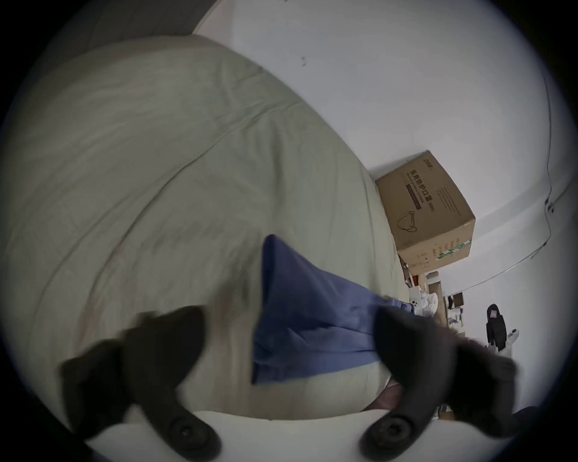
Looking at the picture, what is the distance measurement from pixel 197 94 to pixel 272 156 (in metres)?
0.194

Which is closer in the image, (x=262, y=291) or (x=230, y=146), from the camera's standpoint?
(x=262, y=291)

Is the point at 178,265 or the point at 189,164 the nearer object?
the point at 178,265

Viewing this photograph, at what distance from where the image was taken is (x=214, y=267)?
150 mm

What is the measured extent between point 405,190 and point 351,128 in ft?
1.689

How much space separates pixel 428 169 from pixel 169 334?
4.262 feet

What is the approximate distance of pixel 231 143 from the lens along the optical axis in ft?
0.754

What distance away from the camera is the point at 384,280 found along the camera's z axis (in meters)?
0.471

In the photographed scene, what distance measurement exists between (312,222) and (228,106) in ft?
0.927

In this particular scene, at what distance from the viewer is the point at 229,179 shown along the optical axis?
203 mm

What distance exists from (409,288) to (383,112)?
102.8 centimetres

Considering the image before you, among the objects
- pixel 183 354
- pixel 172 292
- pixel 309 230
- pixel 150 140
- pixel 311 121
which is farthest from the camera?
pixel 311 121

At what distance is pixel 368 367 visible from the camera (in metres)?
0.256

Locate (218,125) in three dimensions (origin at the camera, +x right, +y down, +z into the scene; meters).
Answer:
(-0.113, -0.169, 0.225)

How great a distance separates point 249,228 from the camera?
19.7 cm

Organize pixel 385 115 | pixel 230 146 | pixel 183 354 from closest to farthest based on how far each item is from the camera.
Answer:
pixel 183 354 < pixel 230 146 < pixel 385 115

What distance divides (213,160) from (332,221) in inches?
9.99

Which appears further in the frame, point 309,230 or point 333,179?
point 333,179

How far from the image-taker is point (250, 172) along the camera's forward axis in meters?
0.235

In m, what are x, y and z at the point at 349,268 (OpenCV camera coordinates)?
(0.121, 0.075, 0.327)

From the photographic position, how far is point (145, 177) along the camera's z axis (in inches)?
4.96

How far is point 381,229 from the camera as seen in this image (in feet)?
2.197

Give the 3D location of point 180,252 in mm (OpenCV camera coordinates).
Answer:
(-97, 18, 132)
